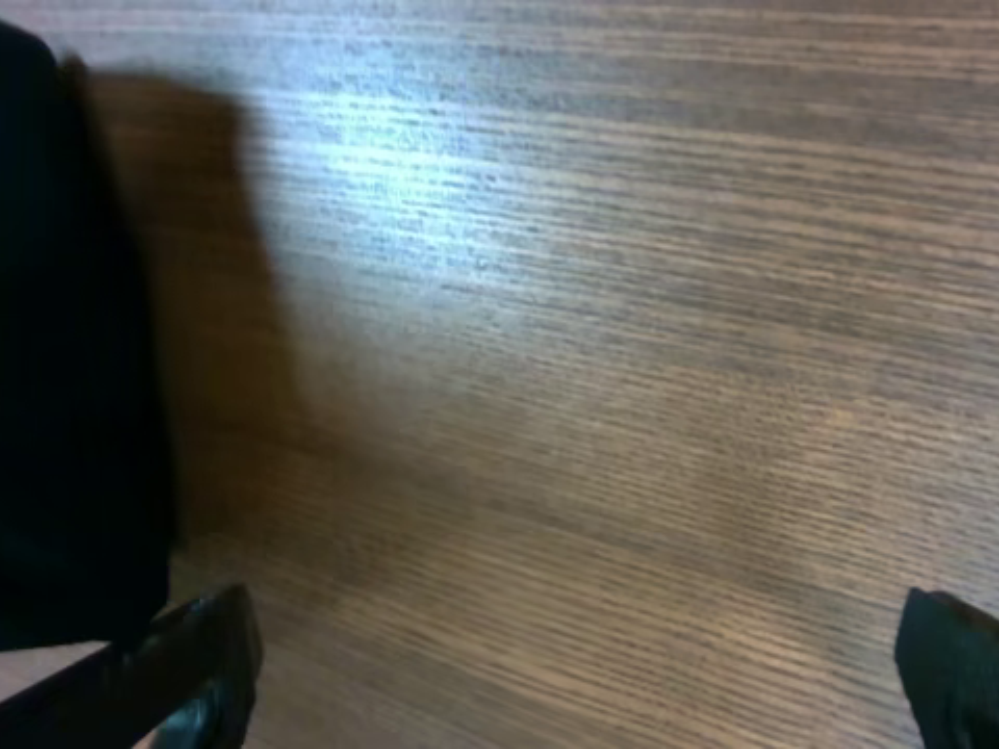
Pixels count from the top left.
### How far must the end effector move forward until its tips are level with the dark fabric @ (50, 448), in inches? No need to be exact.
3 in

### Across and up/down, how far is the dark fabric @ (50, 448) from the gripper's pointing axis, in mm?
left by 148 mm, then down by 23 mm

